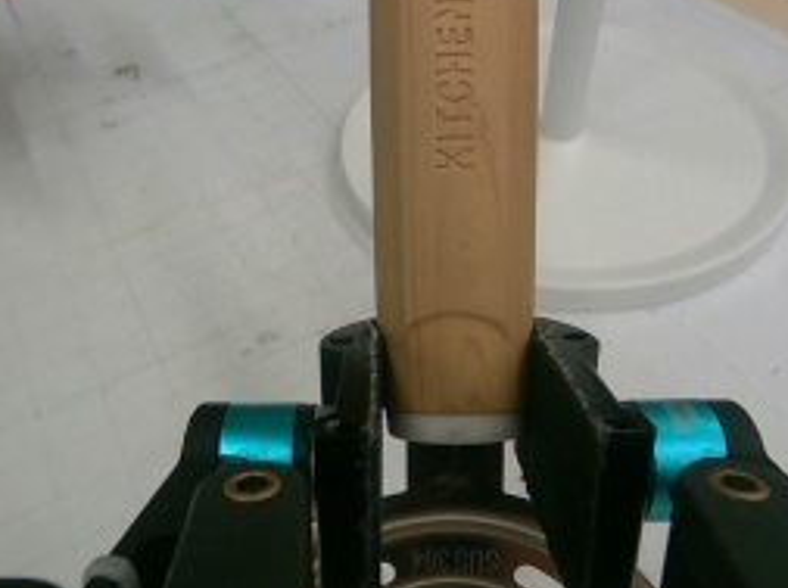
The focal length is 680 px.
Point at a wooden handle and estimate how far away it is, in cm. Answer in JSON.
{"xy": [453, 26], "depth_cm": 8.1}
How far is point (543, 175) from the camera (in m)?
0.299
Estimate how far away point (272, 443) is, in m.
0.074
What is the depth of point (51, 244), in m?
0.309
